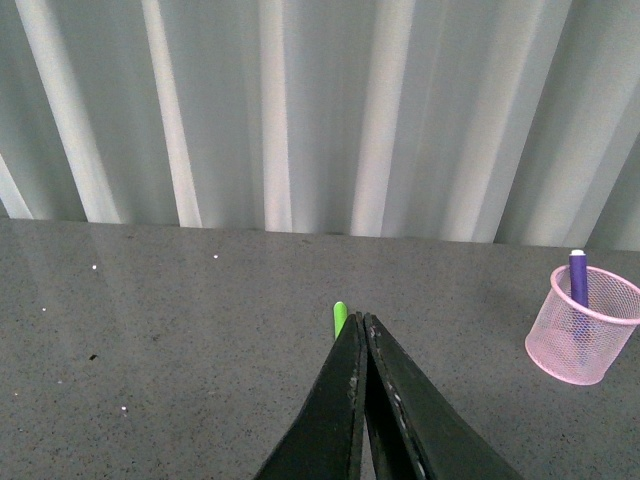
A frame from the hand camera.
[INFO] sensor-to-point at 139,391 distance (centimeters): 39.0
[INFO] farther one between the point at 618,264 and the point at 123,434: point at 618,264
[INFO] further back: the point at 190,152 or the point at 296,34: point at 190,152
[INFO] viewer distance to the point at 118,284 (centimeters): 53.8
